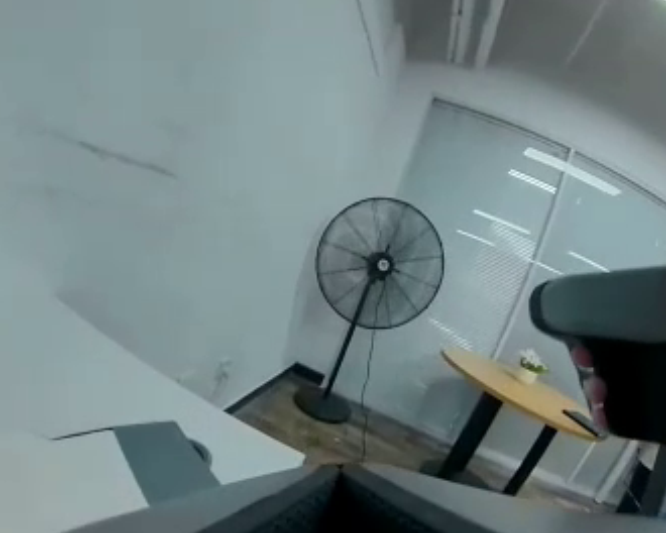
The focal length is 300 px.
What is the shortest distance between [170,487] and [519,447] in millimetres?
2627

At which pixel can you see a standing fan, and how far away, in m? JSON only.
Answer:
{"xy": [380, 269], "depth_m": 1.843}

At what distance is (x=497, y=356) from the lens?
2032 millimetres

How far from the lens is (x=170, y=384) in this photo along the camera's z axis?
40.0 centimetres

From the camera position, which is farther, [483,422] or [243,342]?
[483,422]

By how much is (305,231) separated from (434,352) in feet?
4.32

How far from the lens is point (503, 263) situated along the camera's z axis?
205.4 centimetres

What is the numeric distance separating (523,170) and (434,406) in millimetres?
1892

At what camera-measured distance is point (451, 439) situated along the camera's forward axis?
2078 mm

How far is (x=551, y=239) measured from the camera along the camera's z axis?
77.57 inches

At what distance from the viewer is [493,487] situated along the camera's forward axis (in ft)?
5.45

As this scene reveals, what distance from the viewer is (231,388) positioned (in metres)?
1.41

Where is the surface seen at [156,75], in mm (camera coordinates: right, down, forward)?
(-374, -425, 577)

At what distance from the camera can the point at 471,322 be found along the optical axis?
6.879ft

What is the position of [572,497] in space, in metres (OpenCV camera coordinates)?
(2.049, 1.854, 1.714)

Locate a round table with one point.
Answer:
(539,390)

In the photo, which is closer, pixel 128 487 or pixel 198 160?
pixel 128 487

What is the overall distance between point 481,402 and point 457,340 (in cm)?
64.0

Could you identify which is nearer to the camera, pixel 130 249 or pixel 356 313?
pixel 130 249
